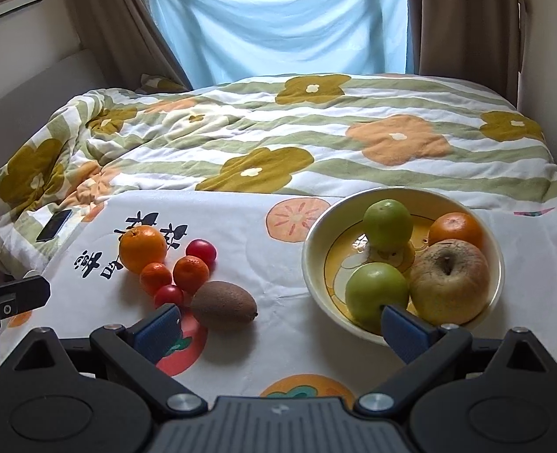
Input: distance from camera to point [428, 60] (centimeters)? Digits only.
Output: 120.7
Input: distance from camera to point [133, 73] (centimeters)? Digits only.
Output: 164.1
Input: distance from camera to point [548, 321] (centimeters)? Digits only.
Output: 23.1
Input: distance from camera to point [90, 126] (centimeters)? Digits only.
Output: 114.0
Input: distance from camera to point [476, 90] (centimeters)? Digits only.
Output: 102.6
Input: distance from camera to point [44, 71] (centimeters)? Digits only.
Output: 115.0
